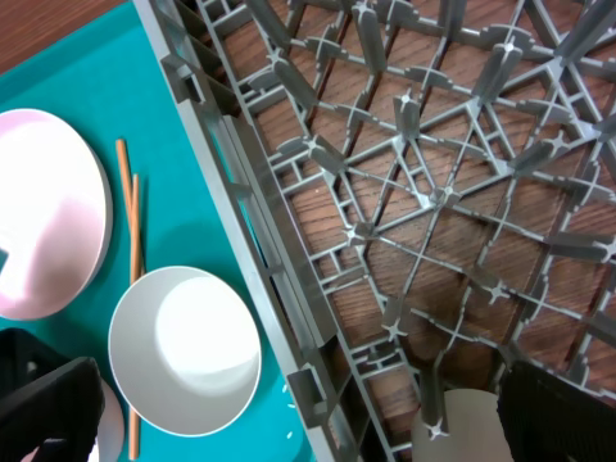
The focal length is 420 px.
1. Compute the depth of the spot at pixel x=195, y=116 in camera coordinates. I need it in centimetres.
22.6 cm
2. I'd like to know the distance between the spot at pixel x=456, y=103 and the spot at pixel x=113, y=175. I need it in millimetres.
283 mm
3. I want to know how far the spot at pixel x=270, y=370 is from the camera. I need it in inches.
12.7 in
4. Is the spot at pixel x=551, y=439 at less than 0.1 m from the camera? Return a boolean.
True
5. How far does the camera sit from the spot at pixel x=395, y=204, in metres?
0.295 m
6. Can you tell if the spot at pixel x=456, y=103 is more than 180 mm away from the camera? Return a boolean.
True
